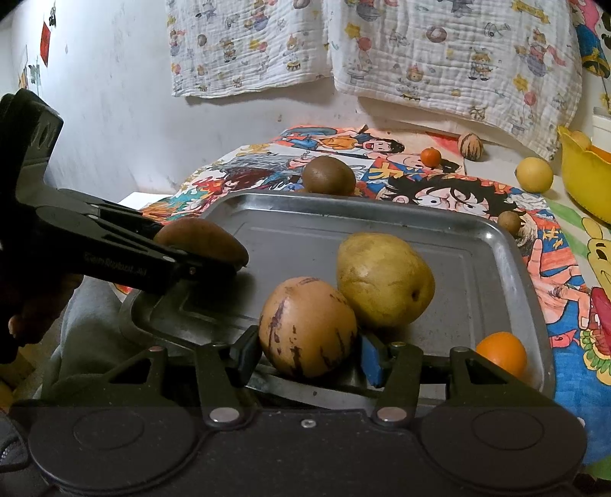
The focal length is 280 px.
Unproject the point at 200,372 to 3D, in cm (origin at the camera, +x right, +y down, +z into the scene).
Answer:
(-3.1, 3.1, 7.3)

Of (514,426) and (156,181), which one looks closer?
(514,426)

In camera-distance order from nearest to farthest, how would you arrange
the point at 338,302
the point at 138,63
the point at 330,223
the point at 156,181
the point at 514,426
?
1. the point at 514,426
2. the point at 338,302
3. the point at 330,223
4. the point at 138,63
5. the point at 156,181

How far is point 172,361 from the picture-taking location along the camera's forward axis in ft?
0.274

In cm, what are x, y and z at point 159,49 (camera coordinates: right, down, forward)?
(-47.6, -68.2, 62.3)

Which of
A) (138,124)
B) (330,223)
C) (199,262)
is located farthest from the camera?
(138,124)

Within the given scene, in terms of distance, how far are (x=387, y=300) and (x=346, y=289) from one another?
0.085ft

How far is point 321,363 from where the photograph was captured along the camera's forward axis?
13.3 centimetres

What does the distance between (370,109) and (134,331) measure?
532 millimetres

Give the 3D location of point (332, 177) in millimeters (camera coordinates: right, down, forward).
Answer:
(25, -94, 302)

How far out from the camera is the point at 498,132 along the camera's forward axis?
399 mm

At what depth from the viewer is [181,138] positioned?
2.701ft

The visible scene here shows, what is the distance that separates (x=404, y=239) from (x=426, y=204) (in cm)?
9.0

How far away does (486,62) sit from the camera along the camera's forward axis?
32.2 cm

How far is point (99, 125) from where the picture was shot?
3.359ft

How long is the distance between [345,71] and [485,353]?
484 mm

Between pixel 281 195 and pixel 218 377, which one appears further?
pixel 281 195

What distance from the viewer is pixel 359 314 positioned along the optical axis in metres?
0.159

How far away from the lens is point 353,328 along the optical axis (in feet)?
0.468

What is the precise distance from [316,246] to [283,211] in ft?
0.232

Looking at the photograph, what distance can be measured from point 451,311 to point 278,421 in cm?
16.9

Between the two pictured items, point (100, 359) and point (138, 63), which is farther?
point (138, 63)

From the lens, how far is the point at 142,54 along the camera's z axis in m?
0.660
